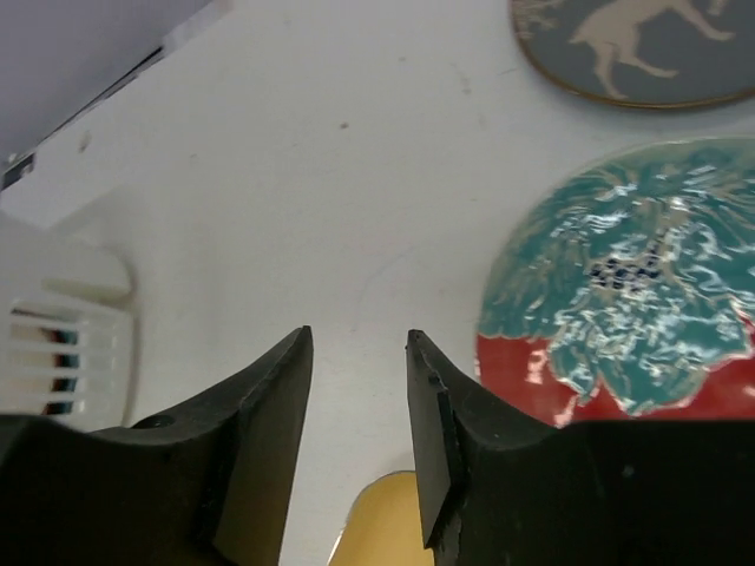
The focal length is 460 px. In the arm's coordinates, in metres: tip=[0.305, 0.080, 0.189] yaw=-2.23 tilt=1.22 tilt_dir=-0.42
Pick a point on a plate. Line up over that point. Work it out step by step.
Plate: pixel (619, 300)
Spot straight below the gripper: (503, 376)
Gap right in the picture ≈ 0.066 m
Gap up in the picture ≈ 0.040 m
Picture right, in the arm's axes = (cos(yaw), sin(yaw)) = (cos(-2.23), sin(-2.23)) = (-0.612, -0.790)
Picture up, in the arm's axes = (-sin(yaw), cos(yaw)) = (0.790, -0.612)
Move = gap right × picture right + gap up × picture up = 0.066 × (-0.612, -0.790) + 0.040 × (0.790, -0.612) = (-0.009, -0.077) m
New position = tip + move = (0.305, 0.080) + (-0.009, -0.077) = (0.296, 0.003) m
Distance to move = √((-0.009)² + (-0.077)²) = 0.078 m
Lined up before moving (within 0.02 m)? 0.078 ≥ 0.02, so no
